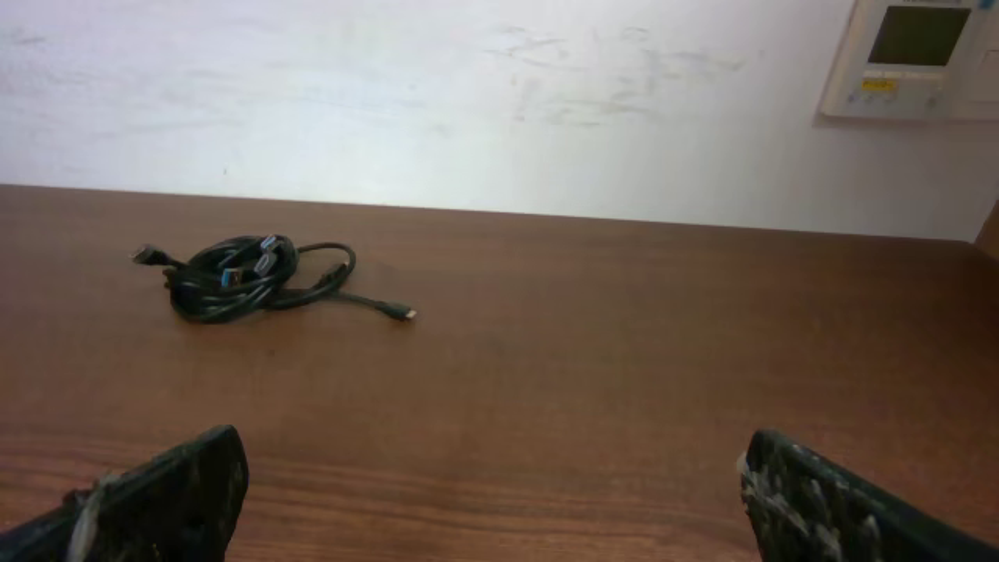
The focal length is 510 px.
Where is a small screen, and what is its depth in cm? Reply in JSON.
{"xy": [921, 56], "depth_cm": 50.4}
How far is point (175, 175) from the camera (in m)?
0.62
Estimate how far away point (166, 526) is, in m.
0.07
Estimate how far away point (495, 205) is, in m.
0.62
